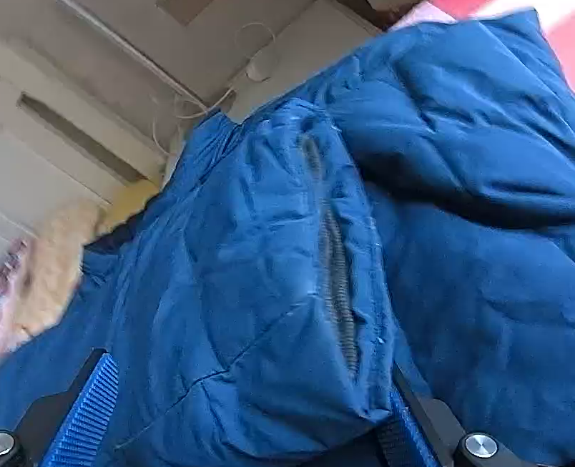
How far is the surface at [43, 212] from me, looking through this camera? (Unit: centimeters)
Around 106.8 cm.

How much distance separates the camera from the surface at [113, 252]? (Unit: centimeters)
It's roughly 36.2 cm from the lens.

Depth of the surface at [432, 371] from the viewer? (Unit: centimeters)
Depth: 10.9 cm.

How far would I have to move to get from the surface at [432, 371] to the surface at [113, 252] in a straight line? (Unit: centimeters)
31.7 cm

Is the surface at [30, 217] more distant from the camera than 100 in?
No

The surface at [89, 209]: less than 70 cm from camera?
No

